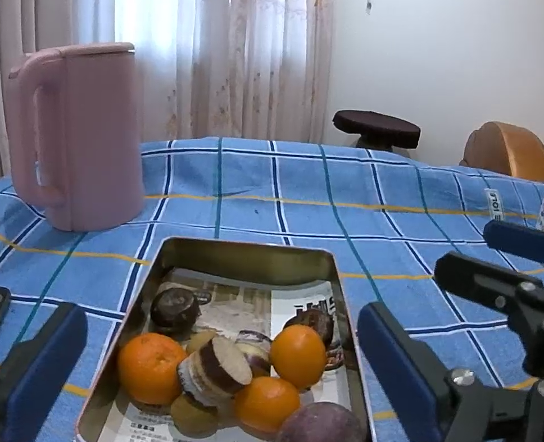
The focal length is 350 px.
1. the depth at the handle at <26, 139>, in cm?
It's about 25.8 centimetres away.
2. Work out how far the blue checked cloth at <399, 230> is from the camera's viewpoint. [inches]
About 17.5 inches from the camera.
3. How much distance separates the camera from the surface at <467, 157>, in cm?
I'd estimate 200.5 centimetres.
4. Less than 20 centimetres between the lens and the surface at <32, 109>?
no
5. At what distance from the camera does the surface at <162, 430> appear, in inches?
6.9 inches or so.
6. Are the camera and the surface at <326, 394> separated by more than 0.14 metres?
yes
